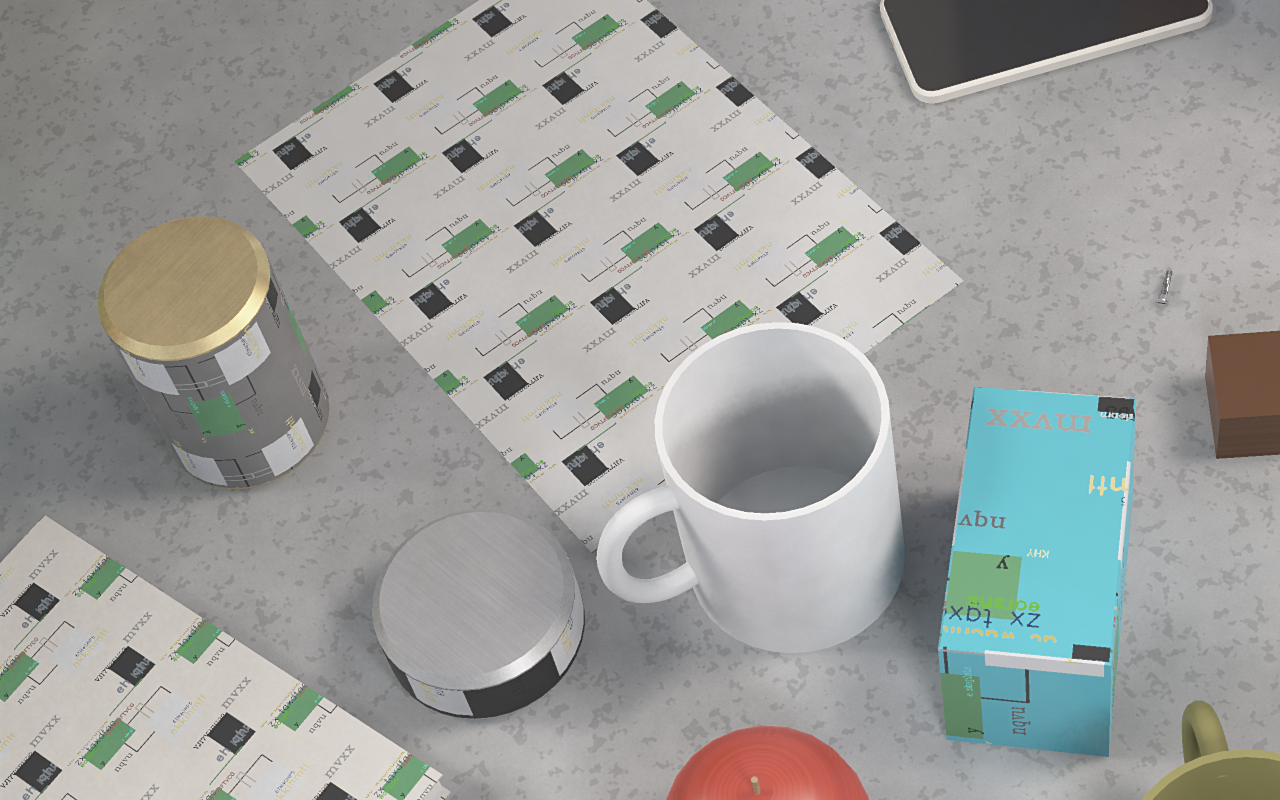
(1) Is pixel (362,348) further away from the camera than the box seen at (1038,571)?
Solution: yes
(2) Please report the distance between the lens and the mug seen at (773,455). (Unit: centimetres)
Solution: 106.5cm
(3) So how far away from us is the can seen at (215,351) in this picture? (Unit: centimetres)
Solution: 102.7cm
